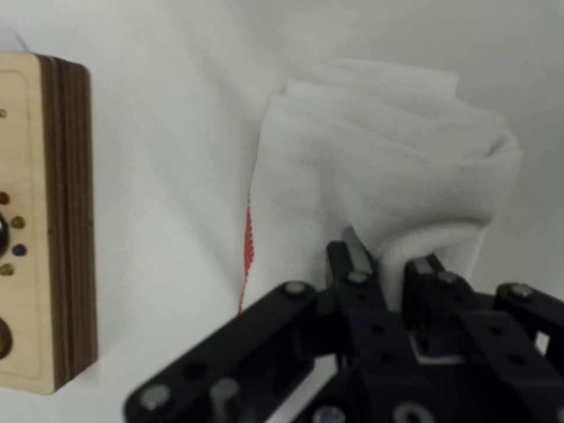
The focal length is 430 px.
Input: Let me know the depth of the surface at (63, 137).
Output: 194 mm
Input: What is the true 3D distance from the surface at (138, 285) to the surface at (287, 202)?
Output: 99 mm
Input: Estimate the distance that separates the surface at (560, 170) and the surface at (63, 137).
Output: 209 mm
Input: Give me the depth of the surface at (287, 202).
Output: 170 mm
Input: If you measured from the camera, how much farther would the surface at (242, 250) be than the surface at (560, 170)?
Output: 37 mm
Input: Estimate the camera's range to the surface at (138, 285).
Output: 220 mm
